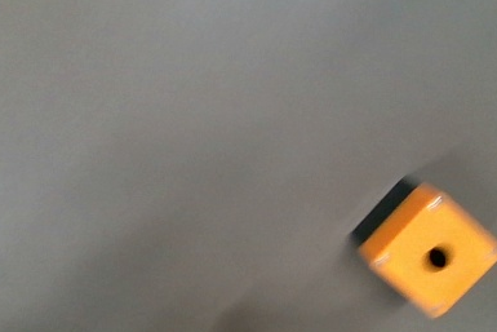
> How far should the jaws open to grab the orange box at (x=417, y=238)?
9.7 centimetres
> What's the distance to the orange box at (x=417, y=238) from the camera position?
38.6 centimetres
